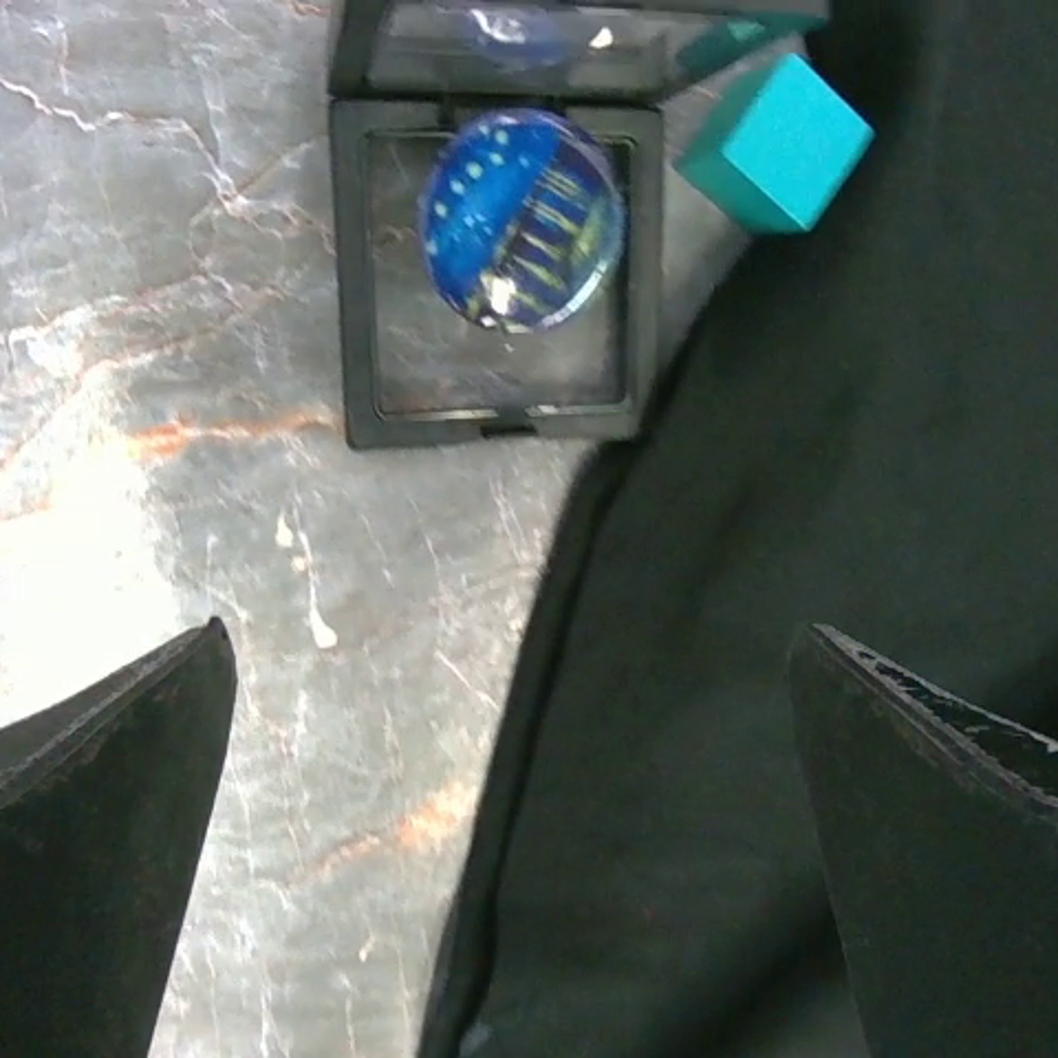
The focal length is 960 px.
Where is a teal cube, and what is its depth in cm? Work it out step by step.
Location: (776, 148)
Endpoints: (716, 103), (837, 189)
Span in the image = sqrt((837 - 716)^2 + (189 - 103)^2) = 148 px
Actual span: about 3.2 cm
Depth = focal length * actual span / span in the image = 960 * 3.2 / 148 = 20.8 cm
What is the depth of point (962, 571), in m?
0.251
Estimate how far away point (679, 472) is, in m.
0.222
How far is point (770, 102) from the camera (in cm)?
18.9
